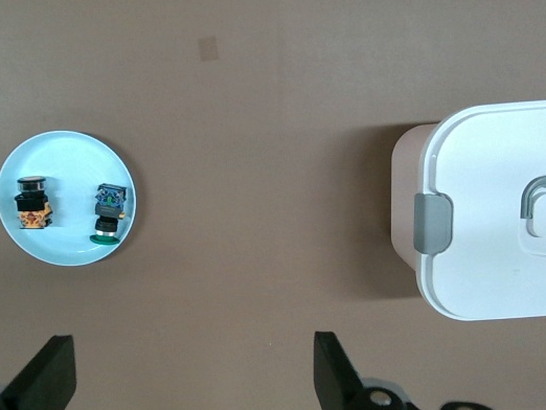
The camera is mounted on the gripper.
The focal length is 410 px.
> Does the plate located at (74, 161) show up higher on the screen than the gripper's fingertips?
Yes.
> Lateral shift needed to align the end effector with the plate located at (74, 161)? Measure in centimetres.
The lateral move that lines the hand up with the plate is 19.2 centimetres left.
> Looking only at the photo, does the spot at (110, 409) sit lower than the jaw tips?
Yes.
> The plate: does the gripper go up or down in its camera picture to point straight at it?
To line up on the plate, the camera view shows the gripper should go up.
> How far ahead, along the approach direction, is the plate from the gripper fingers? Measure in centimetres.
The gripper's remaining advance to be level with the plate is 39.3 centimetres.
